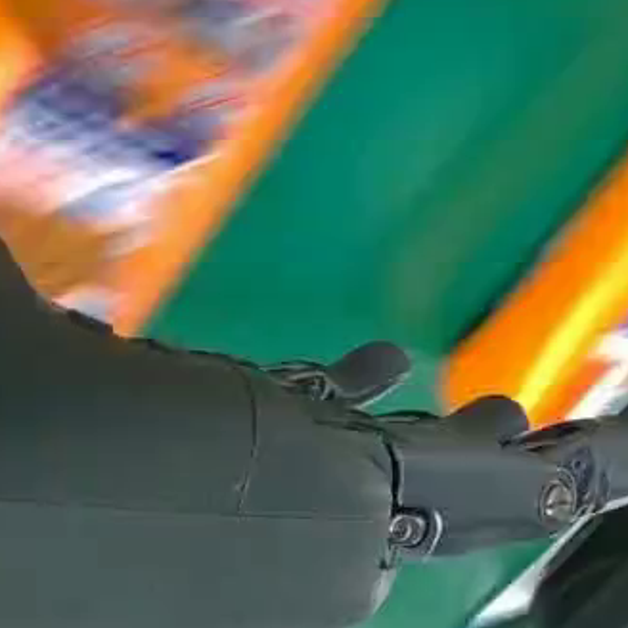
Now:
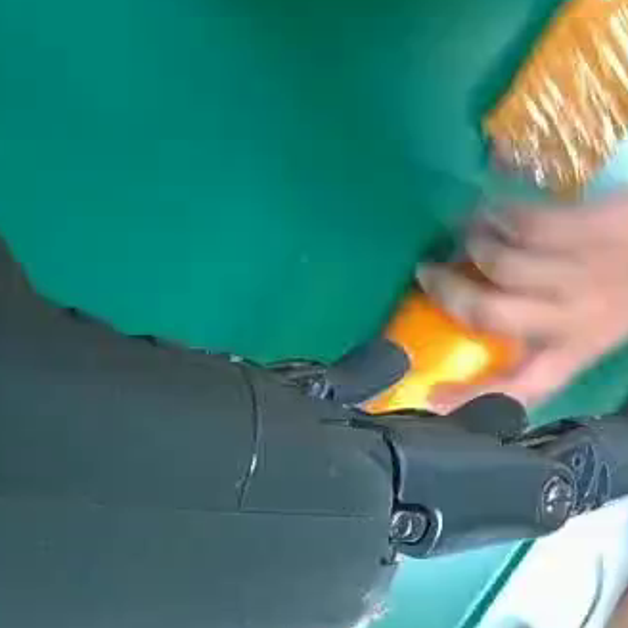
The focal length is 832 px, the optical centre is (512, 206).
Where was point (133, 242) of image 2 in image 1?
out of view
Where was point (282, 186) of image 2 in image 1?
out of view
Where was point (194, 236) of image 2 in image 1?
out of view
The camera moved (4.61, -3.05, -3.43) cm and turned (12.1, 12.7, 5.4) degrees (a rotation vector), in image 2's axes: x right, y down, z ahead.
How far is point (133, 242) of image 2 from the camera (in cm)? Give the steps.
In image 1: out of view, so can't triangulate
Depth ≈ 30.9 cm
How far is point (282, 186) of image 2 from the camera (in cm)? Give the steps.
In image 1: out of view, so can't triangulate
Depth ≈ 35.5 cm
